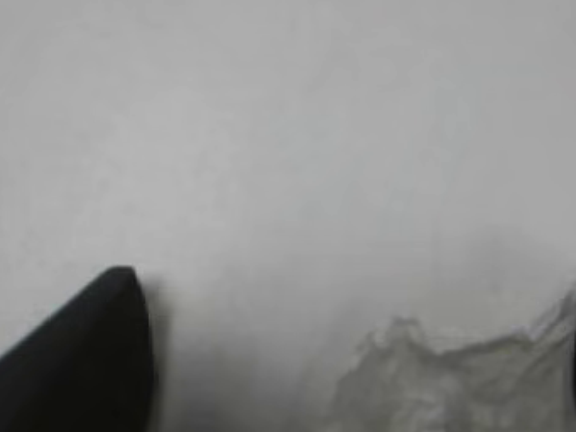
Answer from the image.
Prompt: Estimate the camera's range to the spot at (315,174). (in centimetres) Round it. Tell me briefly.
Response: Maybe 12 centimetres.

Prompt: Estimate the camera's range to the spot at (61,19). (in centimetres) Round it. Tell me briefly.
Response: Maybe 12 centimetres.

Prompt: Estimate the camera's range to the spot at (166,63). (in centimetres) Round it. Tell me briefly.
Response: Maybe 12 centimetres.

Prompt: Estimate the camera's range to the spot at (350,400). (in centimetres) Round it. Tell me briefly.
Response: Maybe 11 centimetres.

